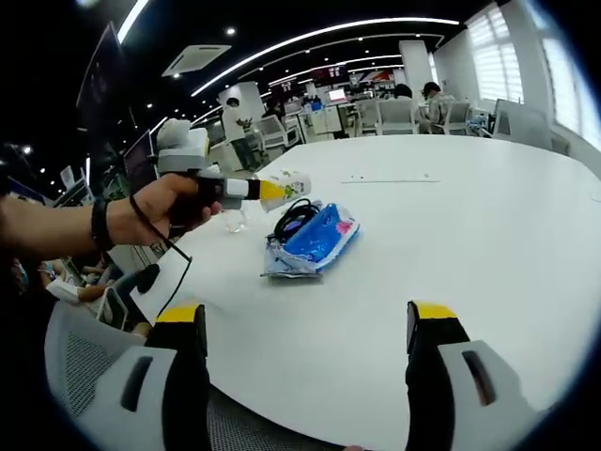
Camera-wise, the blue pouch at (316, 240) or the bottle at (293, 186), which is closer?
The bottle
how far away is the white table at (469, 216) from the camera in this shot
About 30.1 cm
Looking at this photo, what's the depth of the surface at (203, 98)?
About 455.3 cm
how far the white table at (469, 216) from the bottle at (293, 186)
About 35.4 cm
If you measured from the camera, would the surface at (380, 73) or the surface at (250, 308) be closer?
The surface at (250, 308)
